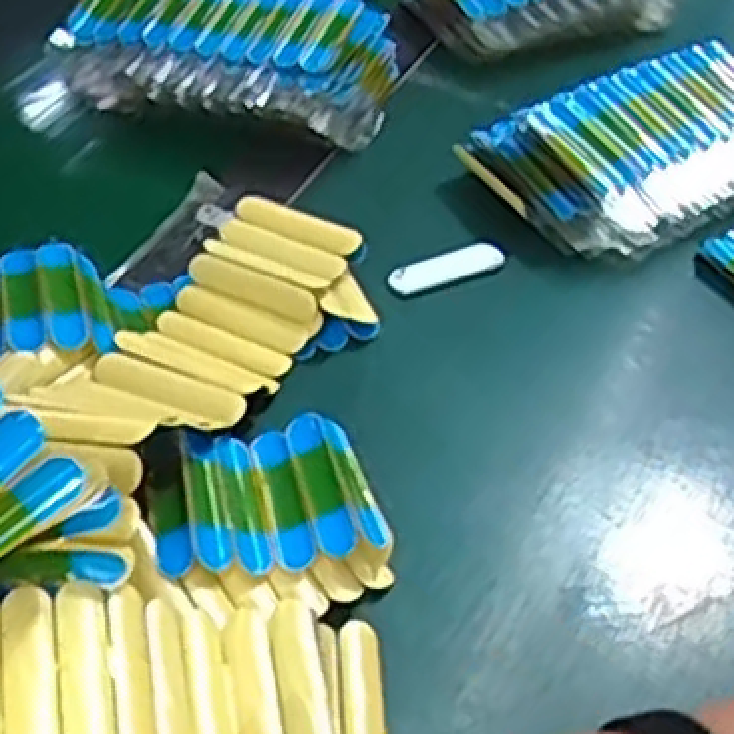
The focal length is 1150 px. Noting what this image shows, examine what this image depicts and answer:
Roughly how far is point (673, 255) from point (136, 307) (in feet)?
0.875

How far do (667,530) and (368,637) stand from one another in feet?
0.424

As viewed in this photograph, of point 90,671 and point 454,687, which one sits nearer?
point 90,671

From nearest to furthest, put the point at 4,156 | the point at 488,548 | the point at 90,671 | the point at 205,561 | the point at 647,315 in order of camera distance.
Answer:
the point at 90,671
the point at 205,561
the point at 488,548
the point at 647,315
the point at 4,156

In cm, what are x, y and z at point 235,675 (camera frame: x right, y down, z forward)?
(-4.3, 10.0, 38.3)

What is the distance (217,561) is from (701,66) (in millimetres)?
395

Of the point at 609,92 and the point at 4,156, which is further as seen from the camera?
the point at 4,156

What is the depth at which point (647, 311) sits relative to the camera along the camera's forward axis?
544 millimetres

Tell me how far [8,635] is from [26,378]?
10.5cm

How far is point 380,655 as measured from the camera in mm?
410

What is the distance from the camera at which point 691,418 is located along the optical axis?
0.503 metres

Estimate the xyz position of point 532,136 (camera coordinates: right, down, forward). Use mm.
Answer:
(84, -117, 573)

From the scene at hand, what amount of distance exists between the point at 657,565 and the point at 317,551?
133 millimetres

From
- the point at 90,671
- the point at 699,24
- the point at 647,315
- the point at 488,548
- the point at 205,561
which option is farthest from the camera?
the point at 699,24

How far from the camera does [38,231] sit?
62.73 inches

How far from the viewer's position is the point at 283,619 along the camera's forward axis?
39.5cm

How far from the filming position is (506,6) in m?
0.672

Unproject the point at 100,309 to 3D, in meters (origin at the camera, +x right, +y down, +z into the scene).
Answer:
(-0.112, -0.024, 0.482)

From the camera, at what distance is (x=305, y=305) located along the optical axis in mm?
503

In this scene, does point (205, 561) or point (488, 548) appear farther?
point (488, 548)

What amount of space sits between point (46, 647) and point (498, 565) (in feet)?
0.580

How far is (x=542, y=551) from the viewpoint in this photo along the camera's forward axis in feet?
1.484

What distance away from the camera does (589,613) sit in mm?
429
